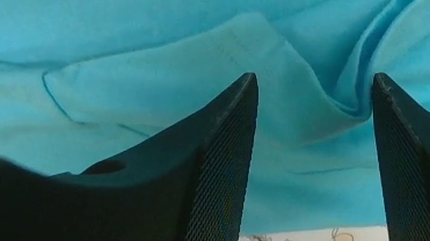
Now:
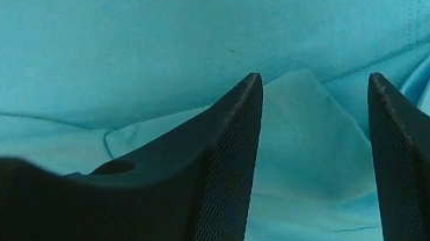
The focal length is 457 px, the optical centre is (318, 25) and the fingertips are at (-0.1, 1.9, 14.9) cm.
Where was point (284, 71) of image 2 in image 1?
[233, 10]
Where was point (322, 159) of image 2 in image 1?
[277, 103]
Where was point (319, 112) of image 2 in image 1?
[272, 57]
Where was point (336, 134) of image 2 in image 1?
[291, 80]
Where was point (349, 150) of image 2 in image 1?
[305, 95]
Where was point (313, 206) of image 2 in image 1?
[271, 148]
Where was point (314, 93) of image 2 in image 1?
[267, 37]
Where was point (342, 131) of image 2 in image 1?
[298, 77]
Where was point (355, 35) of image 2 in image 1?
out of view
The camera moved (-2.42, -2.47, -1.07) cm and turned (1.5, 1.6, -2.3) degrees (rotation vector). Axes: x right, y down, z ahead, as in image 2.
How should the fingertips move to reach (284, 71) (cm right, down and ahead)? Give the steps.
Same point in image 1: (233, 10)
Lens distortion: small
Without the rotation = (233, 10) rotated by (-1.5, -1.6, 2.3) degrees = (220, 18)
Parallax in x = 220 - 284 = -64 px
Pixels from centre = 220 - 318 = -98 px
Depth = (focal length * move right - pixels from centre * move ahead) / parallax = (457 * (-2.42) - (-98) * (-1.07)) / (-64) = (-1105.94 - 104.86) / (-64) = -1210.8 / (-64) = 18.9 cm
Right of the camera = (x - centre x) * depth / focal length = (284 - 318) * 18.9 / 457 = -1.4 cm
Down from the camera = (y - centre y) * depth / focal length = (71 - 25) * 18.9 / 457 = 1.9 cm
Offset = (right, down, depth) - fingertips = (-1.4, 1.9, 18.9) - (-0.1, 1.9, 14.9) = (-1.3, 0.0, 4.0) cm
Would closing now pinch that exact spot? no
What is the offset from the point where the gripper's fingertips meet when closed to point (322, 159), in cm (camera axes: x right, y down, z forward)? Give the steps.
Same point in image 1: (277, 103)
Lens distortion: small
Without the rotation = (277, 103) rotated by (-1.5, -1.6, 2.3) degrees = (261, 114)
Parallax in x = 261 - 322 = -61 px
Pixels from centre = 261 - 318 = -57 px
Depth = (focal length * move right - pixels from centre * move ahead) / parallax = (457 * (-2.42) - (-57) * (-1.07)) / (-61) = (-1105.94 - 60.99) / (-61) = -1166.93 / (-61) = 19.1 cm
Right of the camera = (x - centre x) * depth / focal length = (322 - 318) * 19.1 / 457 = 0.2 cm
Down from the camera = (y - centre y) * depth / focal length = (159 - 25) * 19.1 / 457 = 5.6 cm
Offset = (right, down, depth) - fingertips = (0.2, 5.6, 19.1) - (-0.1, 1.9, 14.9) = (0.3, 3.7, 4.2) cm
Would closing now pinch that exact spot? no
